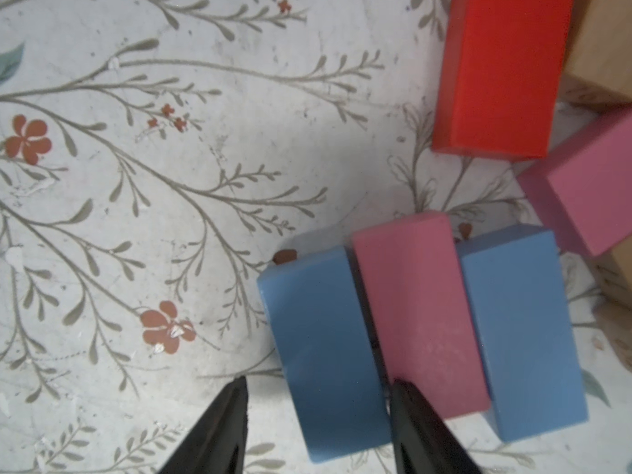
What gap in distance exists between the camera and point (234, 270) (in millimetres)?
109

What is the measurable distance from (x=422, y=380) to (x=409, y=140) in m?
0.073

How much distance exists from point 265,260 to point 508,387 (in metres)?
0.088

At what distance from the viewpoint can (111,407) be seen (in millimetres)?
118

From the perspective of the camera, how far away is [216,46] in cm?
9.9

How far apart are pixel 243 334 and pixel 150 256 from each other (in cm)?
4.2

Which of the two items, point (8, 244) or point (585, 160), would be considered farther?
point (8, 244)

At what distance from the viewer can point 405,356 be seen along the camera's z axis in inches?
3.78

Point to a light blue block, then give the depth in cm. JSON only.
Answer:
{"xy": [320, 349], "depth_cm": 9.7}

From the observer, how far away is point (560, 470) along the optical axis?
117mm

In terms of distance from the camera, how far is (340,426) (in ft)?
0.330

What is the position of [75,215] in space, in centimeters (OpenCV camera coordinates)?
(-8.4, -0.7, 10.8)

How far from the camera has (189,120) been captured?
0.336 ft

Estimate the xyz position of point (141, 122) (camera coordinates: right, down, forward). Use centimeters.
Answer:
(-5.9, -3.6, 10.3)

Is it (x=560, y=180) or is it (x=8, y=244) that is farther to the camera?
(x=8, y=244)

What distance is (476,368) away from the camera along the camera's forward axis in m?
0.096

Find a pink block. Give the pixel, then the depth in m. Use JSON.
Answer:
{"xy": [414, 311], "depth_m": 0.094}

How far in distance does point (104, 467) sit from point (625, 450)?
19.7 centimetres
